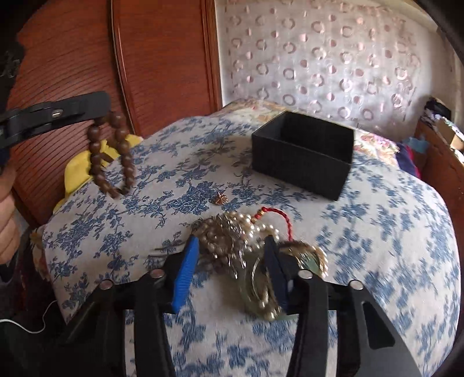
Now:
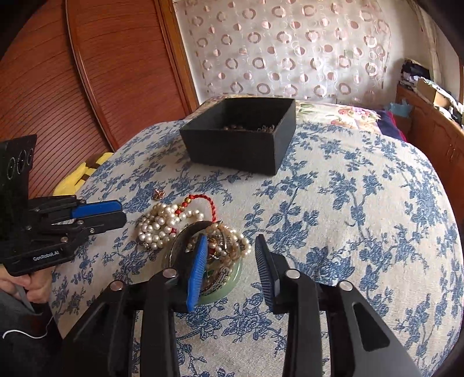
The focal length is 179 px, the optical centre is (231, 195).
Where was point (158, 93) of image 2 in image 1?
[189, 84]
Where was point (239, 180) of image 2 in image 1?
[305, 200]
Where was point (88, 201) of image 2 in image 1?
[116, 186]
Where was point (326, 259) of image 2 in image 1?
[378, 281]
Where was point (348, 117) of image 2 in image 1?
[370, 145]
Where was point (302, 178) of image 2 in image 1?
[358, 207]
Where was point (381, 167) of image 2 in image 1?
[412, 207]
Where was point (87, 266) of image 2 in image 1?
[121, 268]
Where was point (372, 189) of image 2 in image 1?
[406, 226]
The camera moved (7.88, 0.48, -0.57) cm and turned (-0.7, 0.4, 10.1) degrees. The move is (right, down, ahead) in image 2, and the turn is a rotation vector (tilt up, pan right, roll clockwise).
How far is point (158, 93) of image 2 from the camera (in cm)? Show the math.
Same point in image 1: (189, 84)
Lens distortion: too large to triangulate
Estimated depth: about 100.1 cm
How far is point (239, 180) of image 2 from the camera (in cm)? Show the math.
Same point in image 1: (305, 200)
Lens distortion: too large to triangulate
Estimated depth: about 21.0 cm
